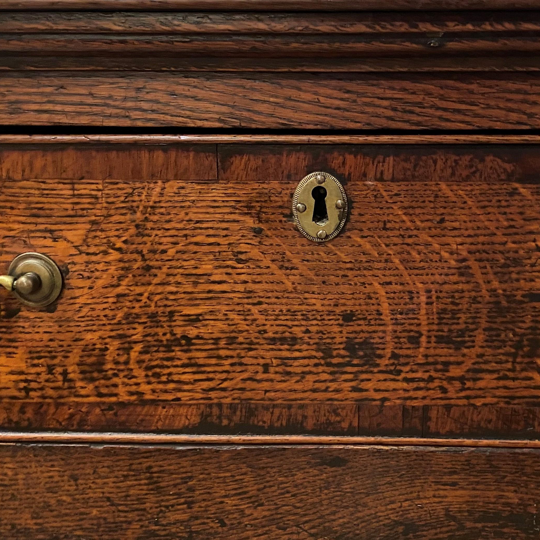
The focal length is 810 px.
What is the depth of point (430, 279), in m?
0.41
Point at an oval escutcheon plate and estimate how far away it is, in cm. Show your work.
Position in the image: (319, 207)
Endpoints: (319, 172), (319, 241)
Size in pixels = 241 - 172 = 69 px
True size ≈ 3.4 cm
Distance = focal length * true size / size in pixels = 810 * 3.4 / 69 = 39.9 cm
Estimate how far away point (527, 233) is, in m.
0.40
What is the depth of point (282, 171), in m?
0.40
